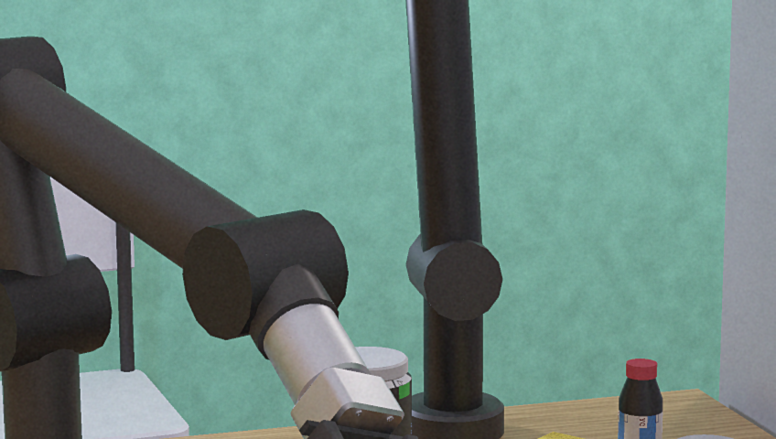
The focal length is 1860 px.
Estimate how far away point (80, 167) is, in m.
1.632
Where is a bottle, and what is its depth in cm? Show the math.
Location: (641, 401)
Opposite edges: (618, 398), (662, 399)
Size in pixels = sqrt((662 - 618)**2 + (399 - 398)**2) = 44 px
True size ~ 4.2 cm
Distance = focal length * true size / size in pixels = 1860 * 4.2 / 44 = 177.5 cm
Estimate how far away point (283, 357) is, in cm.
146.9
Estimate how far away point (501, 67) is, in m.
4.271
